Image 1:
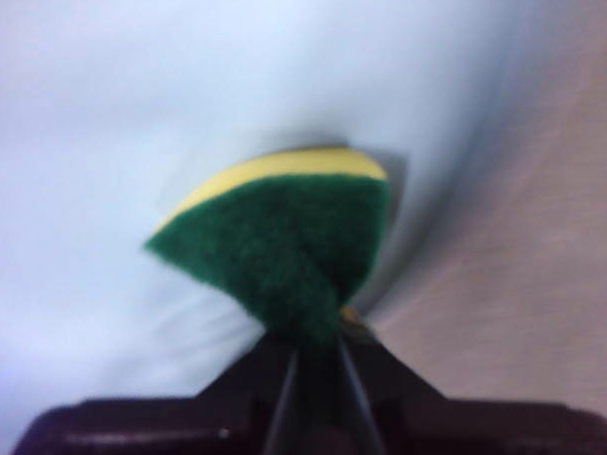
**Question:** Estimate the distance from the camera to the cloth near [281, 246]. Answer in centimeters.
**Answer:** 13.4 centimetres

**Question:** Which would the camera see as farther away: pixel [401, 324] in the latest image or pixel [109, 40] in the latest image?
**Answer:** pixel [401, 324] in the latest image

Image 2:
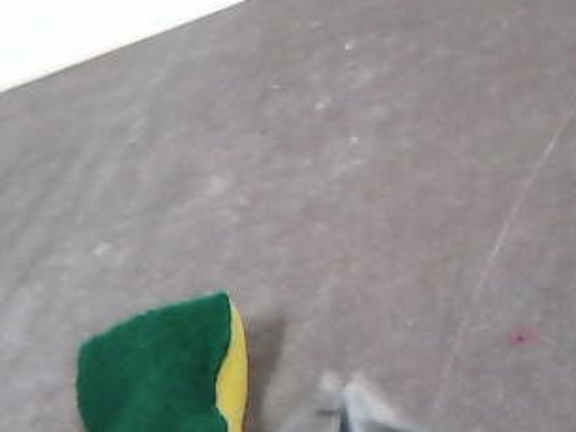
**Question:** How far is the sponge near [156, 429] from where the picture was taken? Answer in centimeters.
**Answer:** 28.8 centimetres

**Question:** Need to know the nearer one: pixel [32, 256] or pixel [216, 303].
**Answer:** pixel [216, 303]

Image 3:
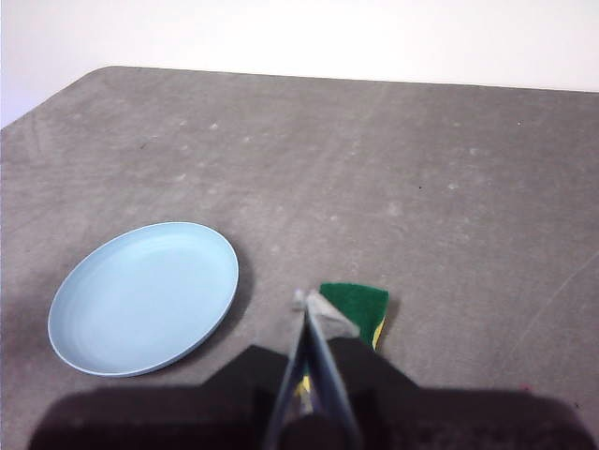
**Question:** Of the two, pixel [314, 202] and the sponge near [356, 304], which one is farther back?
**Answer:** pixel [314, 202]

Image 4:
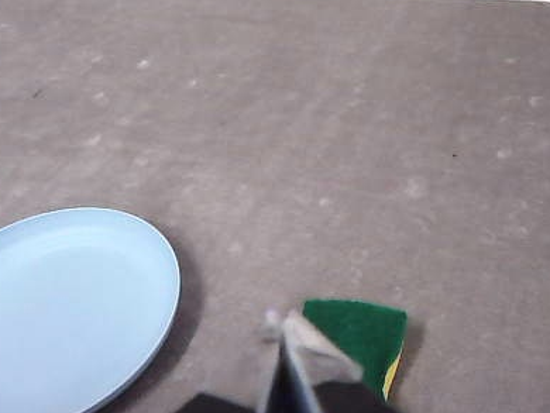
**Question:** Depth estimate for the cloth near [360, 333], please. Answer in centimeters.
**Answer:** 39.0 centimetres

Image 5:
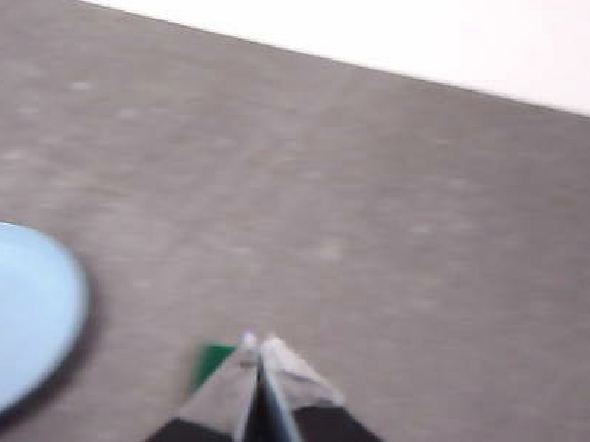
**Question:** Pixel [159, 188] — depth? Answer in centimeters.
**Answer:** 59.8 centimetres

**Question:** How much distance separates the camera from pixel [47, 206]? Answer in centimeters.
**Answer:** 56.7 centimetres

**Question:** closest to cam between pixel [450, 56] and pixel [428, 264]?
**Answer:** pixel [428, 264]

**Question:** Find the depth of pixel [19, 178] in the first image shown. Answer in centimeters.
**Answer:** 18.2 centimetres

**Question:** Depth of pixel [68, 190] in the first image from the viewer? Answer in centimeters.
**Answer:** 18.7 centimetres

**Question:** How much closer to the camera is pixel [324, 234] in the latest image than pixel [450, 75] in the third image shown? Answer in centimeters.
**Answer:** 16.8 centimetres

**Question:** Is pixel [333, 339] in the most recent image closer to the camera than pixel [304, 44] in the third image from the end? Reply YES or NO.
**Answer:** YES

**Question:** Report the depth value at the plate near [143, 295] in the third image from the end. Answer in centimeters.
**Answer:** 47.6 centimetres

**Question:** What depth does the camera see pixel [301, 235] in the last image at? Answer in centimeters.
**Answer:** 56.2 centimetres

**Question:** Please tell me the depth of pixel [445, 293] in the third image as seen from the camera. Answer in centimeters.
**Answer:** 43.0 centimetres

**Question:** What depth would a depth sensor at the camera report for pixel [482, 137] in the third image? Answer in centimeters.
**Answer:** 61.5 centimetres

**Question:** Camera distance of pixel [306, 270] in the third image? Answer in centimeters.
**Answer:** 47.7 centimetres

